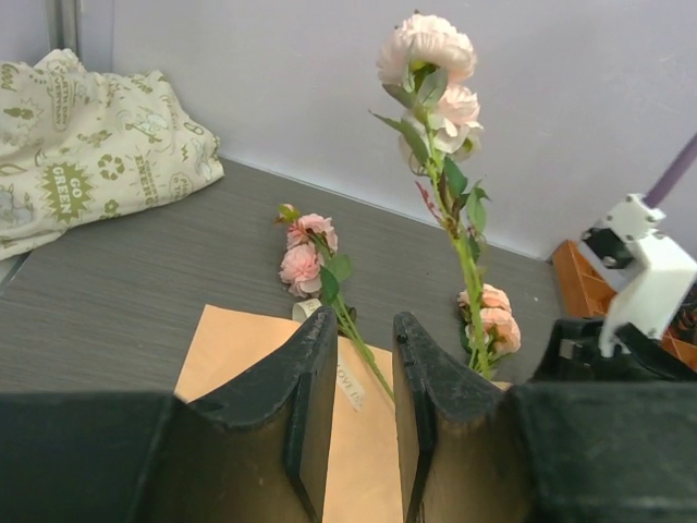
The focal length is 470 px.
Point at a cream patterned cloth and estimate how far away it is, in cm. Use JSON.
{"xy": [80, 149], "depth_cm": 54.1}
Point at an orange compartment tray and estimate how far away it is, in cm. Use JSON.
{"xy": [586, 291], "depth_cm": 79.5}
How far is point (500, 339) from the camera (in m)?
0.651
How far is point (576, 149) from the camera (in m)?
0.750
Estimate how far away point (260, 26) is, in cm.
62.1
